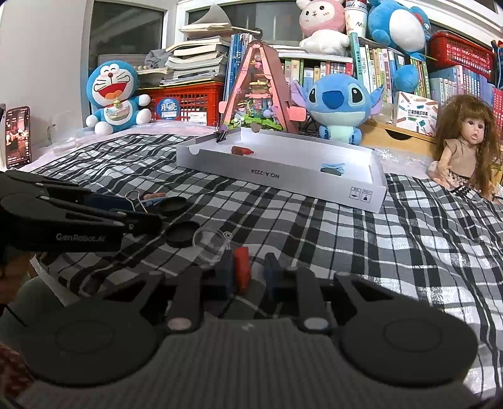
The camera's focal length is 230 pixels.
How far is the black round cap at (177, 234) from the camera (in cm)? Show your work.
Actual size: about 2.7 cm
Endpoints: (164, 237), (195, 232)
Size in the image = sqrt((195 - 164)^2 + (237 - 232)^2) = 31 px
Distance from the camera = focal length * actual size / size in the image = 230 * 2.7 / 31 = 20.0 cm
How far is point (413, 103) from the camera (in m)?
0.443
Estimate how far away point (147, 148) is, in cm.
43.4
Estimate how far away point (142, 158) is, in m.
0.390
